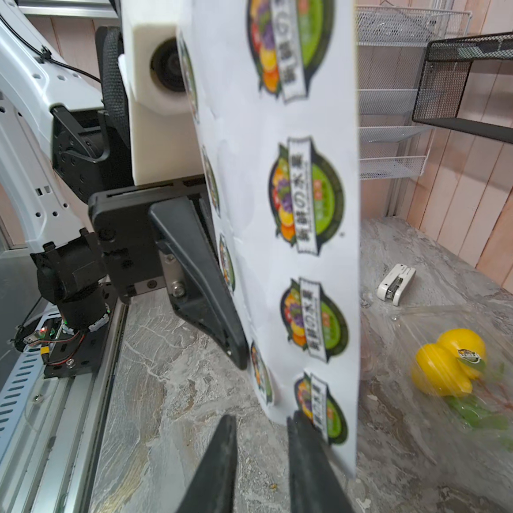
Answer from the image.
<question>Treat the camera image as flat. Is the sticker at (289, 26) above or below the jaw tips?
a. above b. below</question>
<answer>a. above</answer>
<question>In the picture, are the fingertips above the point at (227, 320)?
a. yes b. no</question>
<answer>b. no</answer>
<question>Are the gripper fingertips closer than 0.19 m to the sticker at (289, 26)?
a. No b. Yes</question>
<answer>b. Yes</answer>
